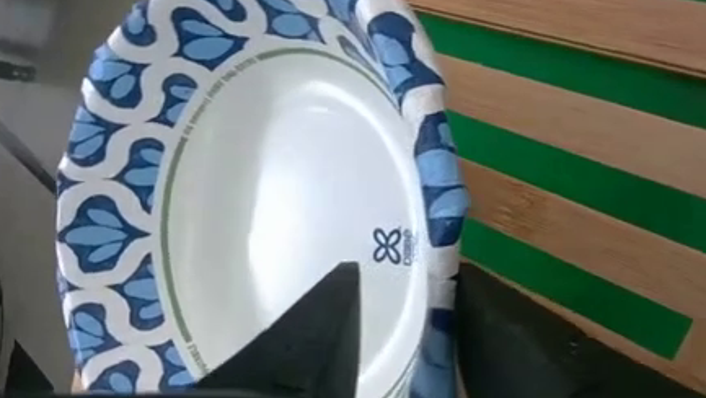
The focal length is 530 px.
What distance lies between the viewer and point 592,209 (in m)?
0.130

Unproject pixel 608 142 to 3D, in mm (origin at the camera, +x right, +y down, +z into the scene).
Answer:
(61, -14, 126)

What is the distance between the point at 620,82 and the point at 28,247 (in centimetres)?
273.6

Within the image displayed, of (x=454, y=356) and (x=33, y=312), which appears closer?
(x=454, y=356)

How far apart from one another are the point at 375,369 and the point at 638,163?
0.087 metres

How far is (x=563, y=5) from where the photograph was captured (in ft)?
0.432

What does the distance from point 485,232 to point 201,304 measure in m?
0.111

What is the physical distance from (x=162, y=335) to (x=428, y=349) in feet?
0.429

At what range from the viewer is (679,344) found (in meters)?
0.119

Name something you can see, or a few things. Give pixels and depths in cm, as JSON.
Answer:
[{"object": "white blue-patterned paper bowl", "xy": [273, 204], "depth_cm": 18.7}]

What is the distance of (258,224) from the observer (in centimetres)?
19.1

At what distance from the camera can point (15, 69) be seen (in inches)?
94.03

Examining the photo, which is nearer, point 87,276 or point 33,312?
point 87,276

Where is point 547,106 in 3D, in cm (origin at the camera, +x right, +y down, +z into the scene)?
(4.9, -2.4, 13.4)

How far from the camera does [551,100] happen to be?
0.133 metres

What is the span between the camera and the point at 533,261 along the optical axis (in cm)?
13.9

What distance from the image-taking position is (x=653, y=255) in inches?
4.76

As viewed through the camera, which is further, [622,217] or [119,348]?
[119,348]
